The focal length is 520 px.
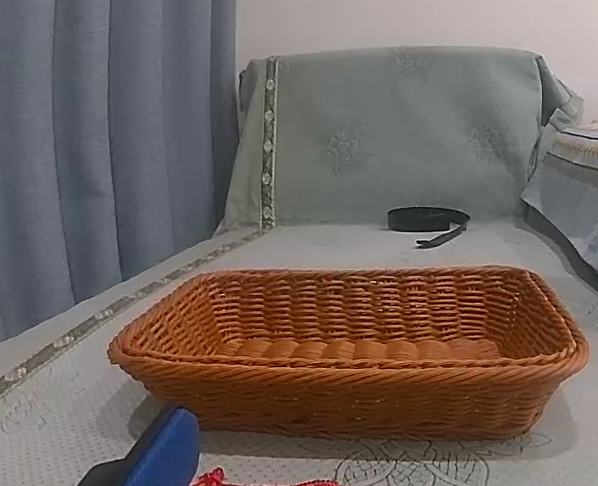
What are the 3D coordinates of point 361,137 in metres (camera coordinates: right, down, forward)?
(0.148, -0.258, 1.260)

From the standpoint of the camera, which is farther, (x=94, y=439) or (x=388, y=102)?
(x=388, y=102)

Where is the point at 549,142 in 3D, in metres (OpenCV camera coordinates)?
(0.574, -0.245, 1.107)

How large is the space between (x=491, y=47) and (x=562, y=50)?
0.766ft

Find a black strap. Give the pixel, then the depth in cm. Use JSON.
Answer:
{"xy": [426, 220], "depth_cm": 110.9}

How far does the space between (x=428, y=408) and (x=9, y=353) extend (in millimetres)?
455

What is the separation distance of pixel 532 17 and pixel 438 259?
924 mm

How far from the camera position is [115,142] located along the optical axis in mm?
963

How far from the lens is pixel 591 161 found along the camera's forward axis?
2.560 feet

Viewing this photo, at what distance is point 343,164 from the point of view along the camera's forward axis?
4.158 ft

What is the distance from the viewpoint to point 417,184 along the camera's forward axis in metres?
1.217

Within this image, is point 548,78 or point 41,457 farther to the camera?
point 548,78

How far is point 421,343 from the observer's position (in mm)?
406

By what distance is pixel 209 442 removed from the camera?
12.26 inches

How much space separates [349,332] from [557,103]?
1.075m

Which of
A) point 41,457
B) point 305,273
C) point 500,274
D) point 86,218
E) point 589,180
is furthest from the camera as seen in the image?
point 86,218

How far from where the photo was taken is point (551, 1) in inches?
48.72

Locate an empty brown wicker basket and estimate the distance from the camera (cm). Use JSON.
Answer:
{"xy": [354, 345], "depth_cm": 41.2}

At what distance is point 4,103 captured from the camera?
0.691m
